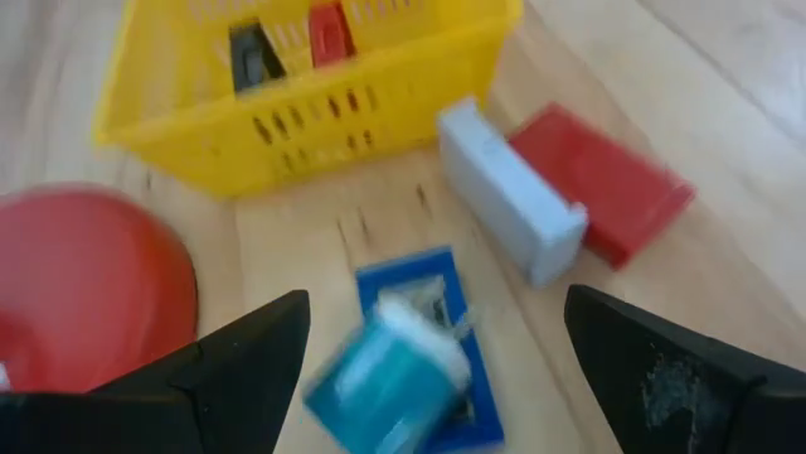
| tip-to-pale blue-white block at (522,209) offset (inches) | 1.0 to the right, 0.8 up, 0.8 forward |
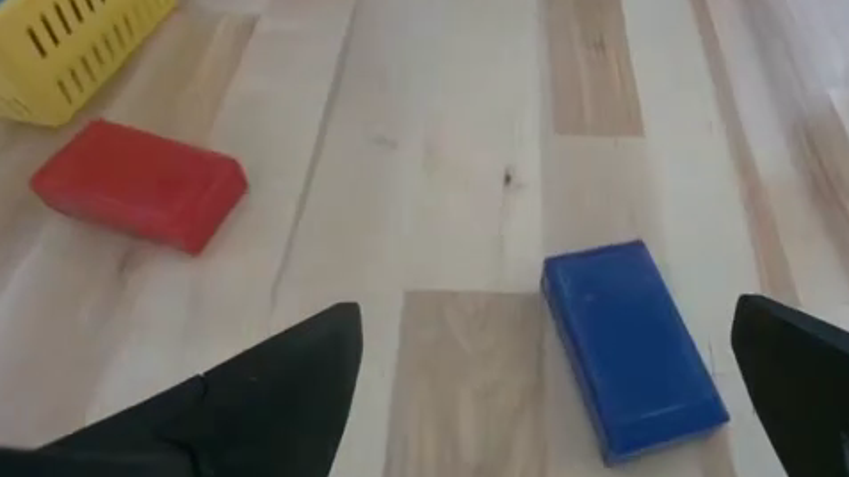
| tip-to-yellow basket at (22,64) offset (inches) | 7.0 to the left, 1.5 up, 4.3 forward |
